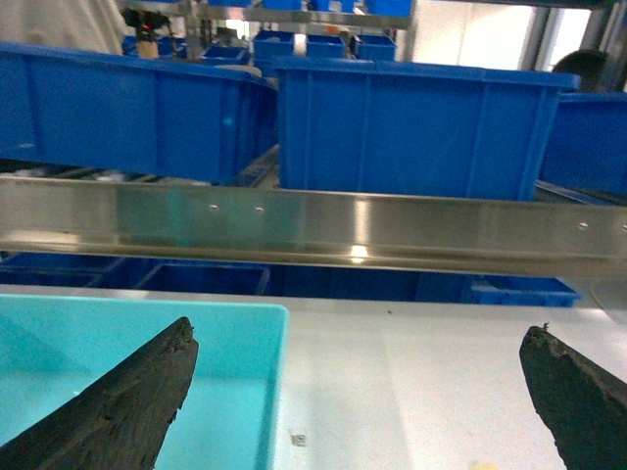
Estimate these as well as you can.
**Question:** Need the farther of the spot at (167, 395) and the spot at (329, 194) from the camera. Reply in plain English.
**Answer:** The spot at (329, 194), by depth.

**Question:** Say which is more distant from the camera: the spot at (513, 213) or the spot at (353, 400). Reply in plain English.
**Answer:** The spot at (513, 213).

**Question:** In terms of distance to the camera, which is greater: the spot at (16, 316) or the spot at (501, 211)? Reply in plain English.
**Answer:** That would be the spot at (501, 211).

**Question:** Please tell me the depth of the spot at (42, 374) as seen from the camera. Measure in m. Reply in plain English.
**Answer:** Roughly 0.410 m from the viewpoint.

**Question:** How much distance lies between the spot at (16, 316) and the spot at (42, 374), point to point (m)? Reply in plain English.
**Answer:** It comes to 0.070 m.

